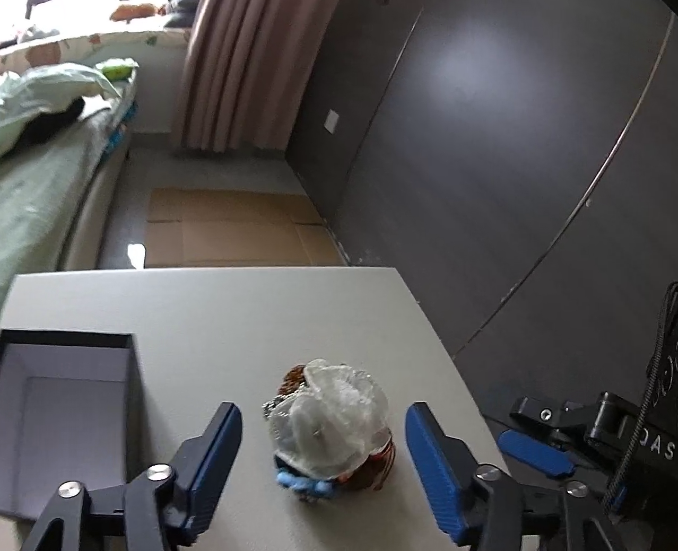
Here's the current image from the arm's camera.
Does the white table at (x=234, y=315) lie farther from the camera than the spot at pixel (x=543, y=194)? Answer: No
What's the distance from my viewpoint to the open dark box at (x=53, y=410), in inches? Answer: That's 5.7 in.
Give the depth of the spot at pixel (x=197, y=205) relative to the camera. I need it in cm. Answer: I'd estimate 113.6 cm.
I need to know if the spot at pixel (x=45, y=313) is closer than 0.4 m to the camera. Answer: Yes
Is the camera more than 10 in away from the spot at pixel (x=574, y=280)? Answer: Yes
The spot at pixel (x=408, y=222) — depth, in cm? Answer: 88.3 cm or so.
